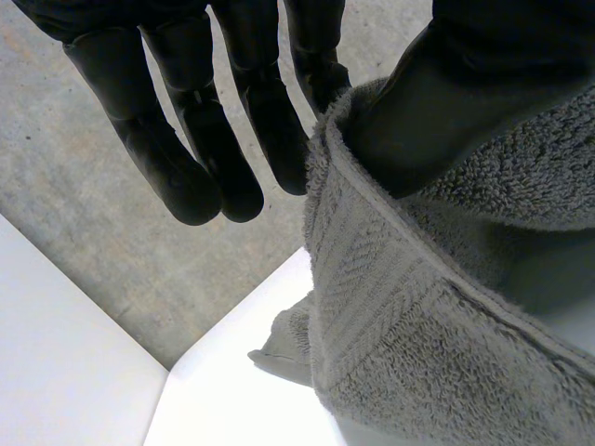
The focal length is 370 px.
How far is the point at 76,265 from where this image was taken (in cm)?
66.2

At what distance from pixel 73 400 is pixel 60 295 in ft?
0.666

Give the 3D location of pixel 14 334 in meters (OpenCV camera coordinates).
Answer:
(-0.367, 0.140, 0.467)

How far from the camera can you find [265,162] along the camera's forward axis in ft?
2.290

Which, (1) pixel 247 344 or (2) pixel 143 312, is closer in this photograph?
(1) pixel 247 344

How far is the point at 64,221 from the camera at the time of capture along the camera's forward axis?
651mm

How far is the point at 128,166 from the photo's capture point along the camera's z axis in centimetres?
66.0

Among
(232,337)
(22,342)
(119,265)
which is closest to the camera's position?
(22,342)

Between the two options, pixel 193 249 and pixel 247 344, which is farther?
pixel 193 249

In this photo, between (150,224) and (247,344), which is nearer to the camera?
(247,344)

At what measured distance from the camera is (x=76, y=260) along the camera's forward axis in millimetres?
662

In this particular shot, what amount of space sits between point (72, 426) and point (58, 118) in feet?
1.627

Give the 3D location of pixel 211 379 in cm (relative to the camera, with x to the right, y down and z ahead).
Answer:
(-12.1, 21.5, 50.8)

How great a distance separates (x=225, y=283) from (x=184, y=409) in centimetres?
26.0

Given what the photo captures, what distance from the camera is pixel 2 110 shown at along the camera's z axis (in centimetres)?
61.8

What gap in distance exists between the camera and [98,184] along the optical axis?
0.654 m

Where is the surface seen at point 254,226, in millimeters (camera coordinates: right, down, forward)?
(-85, 0, 708)

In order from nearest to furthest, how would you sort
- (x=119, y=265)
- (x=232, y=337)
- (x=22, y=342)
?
(x=22, y=342), (x=232, y=337), (x=119, y=265)

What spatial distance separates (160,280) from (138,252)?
2.62 inches

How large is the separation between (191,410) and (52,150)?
502mm

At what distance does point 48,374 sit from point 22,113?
44.5 centimetres

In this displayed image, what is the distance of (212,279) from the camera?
0.705 meters

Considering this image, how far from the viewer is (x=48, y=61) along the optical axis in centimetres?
62.2
